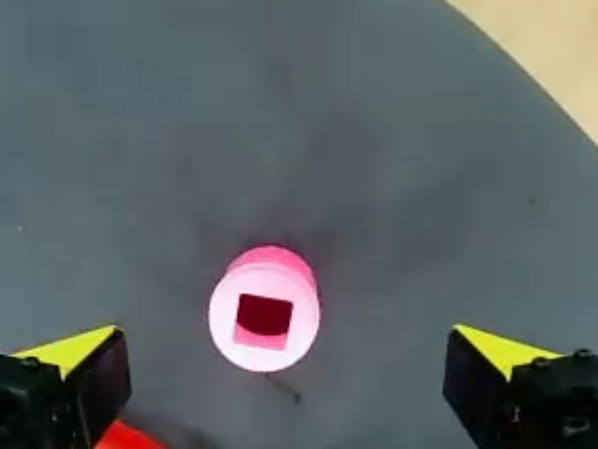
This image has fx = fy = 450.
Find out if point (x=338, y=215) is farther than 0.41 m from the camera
No.
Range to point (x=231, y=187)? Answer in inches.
7.3 in.
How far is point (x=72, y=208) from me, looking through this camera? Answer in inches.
7.2 in.
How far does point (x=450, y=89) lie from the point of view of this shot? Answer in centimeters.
18.5 cm.
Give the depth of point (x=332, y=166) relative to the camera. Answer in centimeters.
18.5 cm.
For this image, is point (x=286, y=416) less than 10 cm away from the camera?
No.
